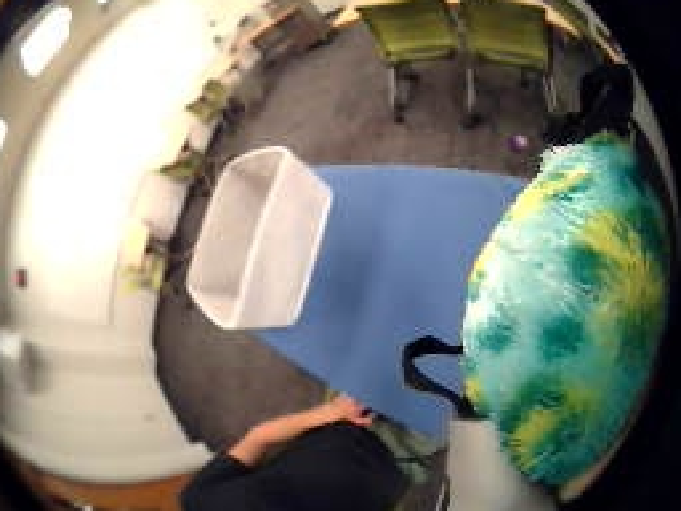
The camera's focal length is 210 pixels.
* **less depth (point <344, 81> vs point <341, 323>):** point <341, 323>
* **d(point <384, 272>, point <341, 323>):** 0.126 m
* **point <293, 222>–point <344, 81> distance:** 2.161 m
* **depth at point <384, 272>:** 0.395 m
